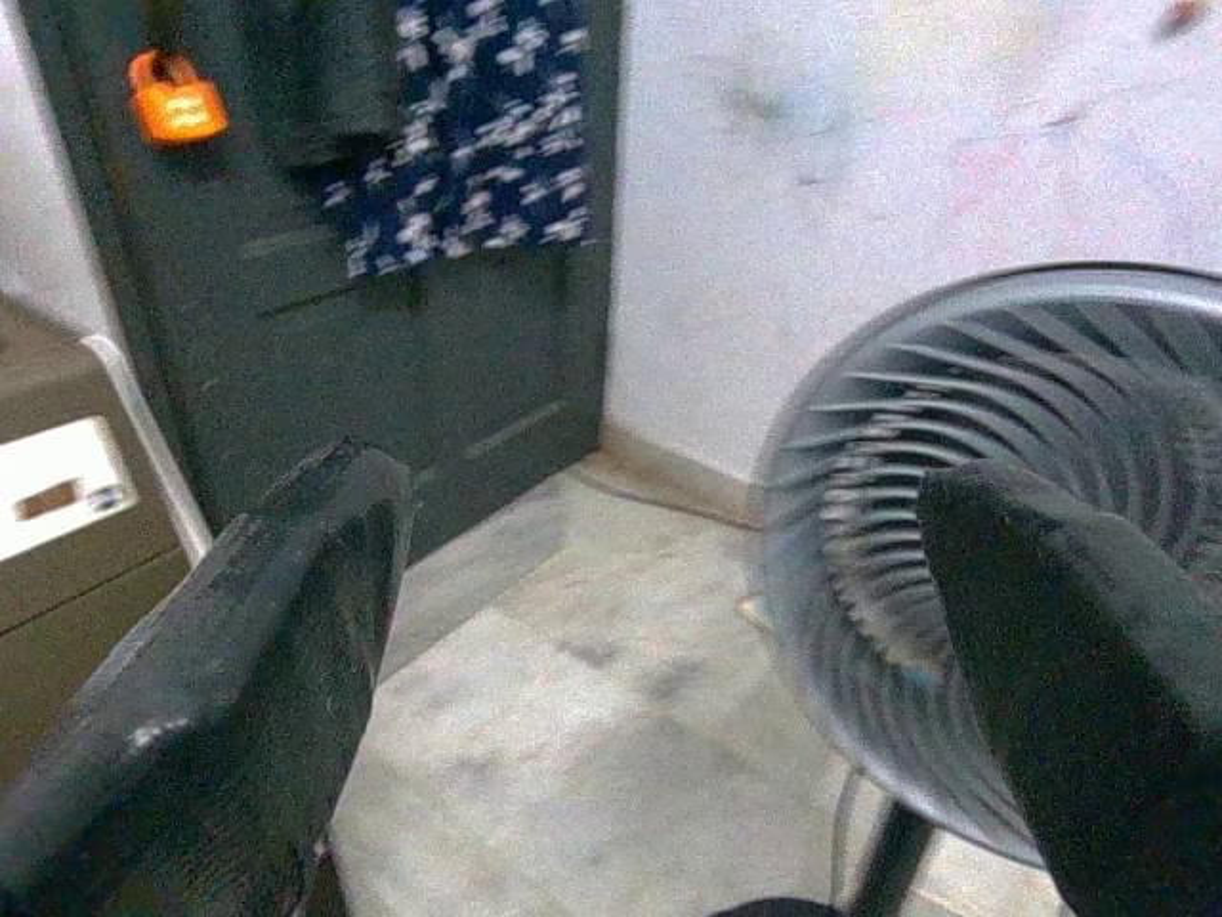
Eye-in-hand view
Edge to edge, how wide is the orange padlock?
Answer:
Roughly 0.08 metres
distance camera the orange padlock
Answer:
Roughly 0.73 metres
